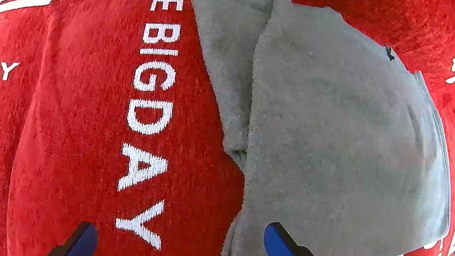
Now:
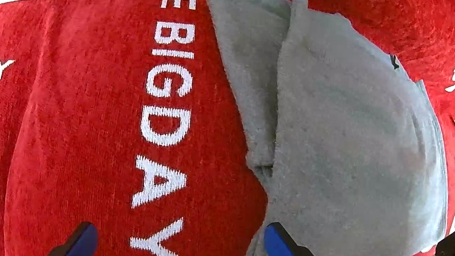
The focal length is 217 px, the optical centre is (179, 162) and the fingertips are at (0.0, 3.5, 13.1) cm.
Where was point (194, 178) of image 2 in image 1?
[175, 163]
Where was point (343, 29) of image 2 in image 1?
[331, 22]
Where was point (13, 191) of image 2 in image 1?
[16, 180]
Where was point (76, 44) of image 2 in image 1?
[74, 46]
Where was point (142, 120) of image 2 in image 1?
[129, 112]
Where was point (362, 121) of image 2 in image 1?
[350, 112]
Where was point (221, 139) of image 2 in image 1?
[200, 127]
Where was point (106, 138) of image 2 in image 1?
[97, 129]
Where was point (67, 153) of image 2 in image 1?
[63, 144]
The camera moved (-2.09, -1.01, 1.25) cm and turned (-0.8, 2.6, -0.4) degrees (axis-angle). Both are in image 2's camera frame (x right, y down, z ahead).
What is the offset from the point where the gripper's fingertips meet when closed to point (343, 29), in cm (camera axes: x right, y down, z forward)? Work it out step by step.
Same point in image 1: (331, 22)
Lens distortion: too large to triangulate
Estimated depth ≈ 15.2 cm
Right of the camera ≈ 18.0 cm
Down from the camera ≈ -14.7 cm
From the fingertips = (right, down, depth) - fingertips = (18.0, -14.7, 15.2) - (0.0, 3.5, 13.1) = (18.0, -18.2, 2.1) cm
Between the fingers? no
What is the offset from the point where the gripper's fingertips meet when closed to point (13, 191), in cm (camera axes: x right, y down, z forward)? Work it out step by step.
Same point in image 1: (16, 180)
Lens distortion: too large to triangulate
Estimated depth ≈ 13.9 cm
Right of the camera ≈ -13.7 cm
Down from the camera ≈ 2.3 cm
From the fingertips = (right, down, depth) - fingertips = (-13.7, 2.3, 13.9) - (0.0, 3.5, 13.1) = (-13.7, -1.2, 0.8) cm
Between the fingers? no
